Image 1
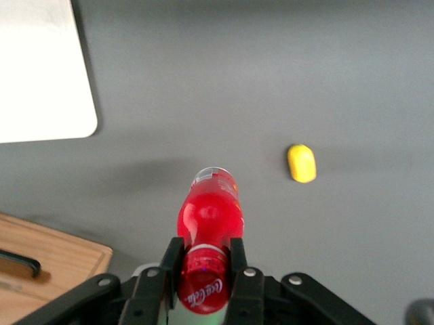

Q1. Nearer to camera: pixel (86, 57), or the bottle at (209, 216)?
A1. bottle at (209, 216)

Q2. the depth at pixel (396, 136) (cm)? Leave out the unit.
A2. 54.4

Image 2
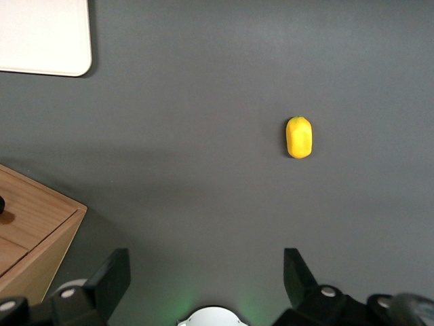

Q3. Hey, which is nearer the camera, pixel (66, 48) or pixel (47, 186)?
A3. pixel (66, 48)

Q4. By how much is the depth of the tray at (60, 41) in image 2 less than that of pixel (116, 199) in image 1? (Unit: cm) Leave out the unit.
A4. 9.8

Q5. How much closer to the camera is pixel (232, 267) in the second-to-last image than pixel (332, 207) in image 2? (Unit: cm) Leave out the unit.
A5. 46.1

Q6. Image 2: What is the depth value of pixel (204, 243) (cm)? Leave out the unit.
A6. 59.5

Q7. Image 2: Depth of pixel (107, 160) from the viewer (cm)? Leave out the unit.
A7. 53.1

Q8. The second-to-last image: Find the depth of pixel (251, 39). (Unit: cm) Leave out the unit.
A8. 46.7

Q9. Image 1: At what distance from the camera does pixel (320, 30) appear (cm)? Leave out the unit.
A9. 46.8

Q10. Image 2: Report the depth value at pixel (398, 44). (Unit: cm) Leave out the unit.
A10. 47.9

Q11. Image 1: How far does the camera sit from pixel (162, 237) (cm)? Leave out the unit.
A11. 59.7

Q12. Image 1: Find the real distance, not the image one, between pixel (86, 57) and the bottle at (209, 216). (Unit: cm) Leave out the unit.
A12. 44.3

